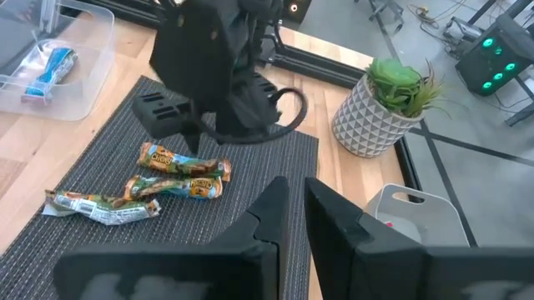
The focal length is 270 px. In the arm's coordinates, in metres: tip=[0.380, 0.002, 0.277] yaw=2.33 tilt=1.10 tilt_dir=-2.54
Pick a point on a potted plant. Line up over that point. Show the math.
Potted plant: pixel (390, 98)
Spot straight below the gripper: below the picture
Offset right in the picture ~ 0.251 m
Offset up in the picture ~ 0.311 m
Picture right, in the arm's axes = (cos(yaw), sin(yaw)) = (cos(2.33), sin(2.33)) = (-0.688, 0.725)
Picture up, in the arm's axes = (-sin(yaw), cos(yaw)) = (-0.725, -0.688)
Move = offset right * picture right + offset up * picture up = 0.251 * (-0.688, 0.725) + 0.311 * (-0.725, -0.688) = (-0.398, -0.032) m
New position = tip + move = (0.380, 0.002) + (-0.398, -0.032) = (-0.018, -0.030) m
Length of the move = sqrt((-0.398)**2 + (-0.032)**2) = 0.399 m
Lined up already (within 0.02 m)? 0.399 >= 0.02, so no
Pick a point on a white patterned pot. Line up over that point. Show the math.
White patterned pot: pixel (368, 128)
Spot straight below the gripper: below the picture
Offset right in the picture ~ 0.243 m
Offset up in the picture ~ 0.294 m
Picture right, in the arm's axes = (cos(yaw), sin(yaw)) = (cos(2.33), sin(2.33)) = (-0.688, 0.725)
Picture up, in the arm's axes = (-sin(yaw), cos(yaw)) = (-0.725, -0.688)
Move = offset right * picture right + offset up * picture up = 0.243 * (-0.688, 0.725) + 0.294 * (-0.725, -0.688) = (-0.380, -0.026) m
New position = tip + move = (0.380, 0.002) + (-0.380, -0.026) = (0.000, -0.024) m
Length of the move = sqrt((-0.380)**2 + (-0.026)**2) = 0.381 m
Lined up already (within 0.02 m)? 0.381 >= 0.02, so no
